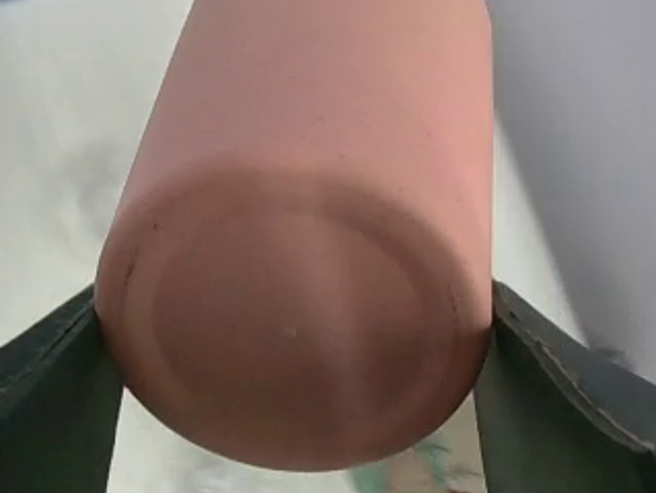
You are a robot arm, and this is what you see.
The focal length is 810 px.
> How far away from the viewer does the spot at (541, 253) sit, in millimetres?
About 808 millimetres.
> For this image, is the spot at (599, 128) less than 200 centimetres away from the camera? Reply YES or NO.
YES.
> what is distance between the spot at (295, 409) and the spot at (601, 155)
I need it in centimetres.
About 73.7 centimetres, straight-line.
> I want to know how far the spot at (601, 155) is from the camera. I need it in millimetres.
I'd say 805 millimetres.
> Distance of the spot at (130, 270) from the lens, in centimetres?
About 12.1 centimetres.
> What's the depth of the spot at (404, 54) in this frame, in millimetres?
Maybe 138 millimetres.
